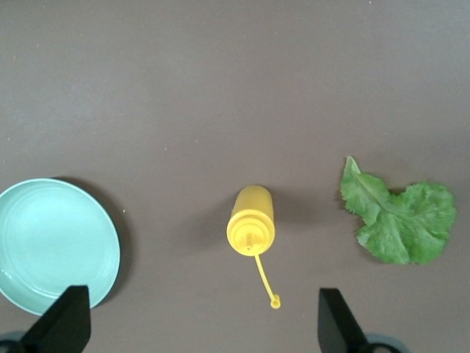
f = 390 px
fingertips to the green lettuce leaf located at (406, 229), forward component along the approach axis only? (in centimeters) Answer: around 32.9 cm
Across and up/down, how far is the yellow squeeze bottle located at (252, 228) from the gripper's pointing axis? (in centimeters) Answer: 3.1 cm to the right, 3.4 cm down
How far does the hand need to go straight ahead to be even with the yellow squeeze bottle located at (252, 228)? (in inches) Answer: around 8.1 in
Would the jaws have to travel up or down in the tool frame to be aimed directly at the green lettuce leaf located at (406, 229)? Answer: down
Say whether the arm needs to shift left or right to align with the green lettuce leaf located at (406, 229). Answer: right
